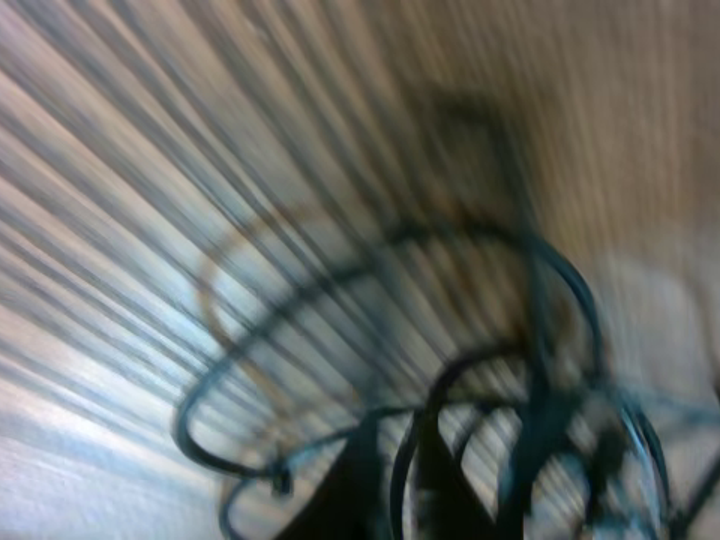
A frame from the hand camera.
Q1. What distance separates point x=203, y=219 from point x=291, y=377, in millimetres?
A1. 56

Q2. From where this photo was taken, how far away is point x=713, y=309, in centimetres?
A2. 13.2

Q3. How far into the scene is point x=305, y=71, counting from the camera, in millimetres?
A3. 79

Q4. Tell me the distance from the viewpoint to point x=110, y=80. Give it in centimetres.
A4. 7.8

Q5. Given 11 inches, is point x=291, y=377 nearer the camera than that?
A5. Yes

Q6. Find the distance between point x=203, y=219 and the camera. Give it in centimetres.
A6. 9.8

